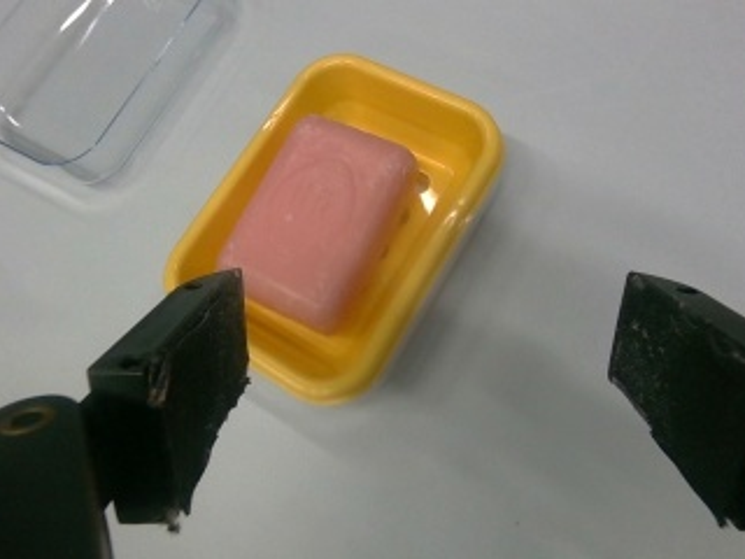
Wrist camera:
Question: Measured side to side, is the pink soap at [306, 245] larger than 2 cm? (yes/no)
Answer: Yes

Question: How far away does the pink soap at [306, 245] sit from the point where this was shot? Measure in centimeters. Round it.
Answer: Depth: 18 cm.

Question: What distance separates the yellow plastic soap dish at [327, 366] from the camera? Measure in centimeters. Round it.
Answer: Estimated at 19 cm.

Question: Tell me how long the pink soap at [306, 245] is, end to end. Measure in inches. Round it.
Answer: I'd guess 3 in.

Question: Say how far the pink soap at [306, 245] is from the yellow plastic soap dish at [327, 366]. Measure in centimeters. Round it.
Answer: Just about 5 cm.

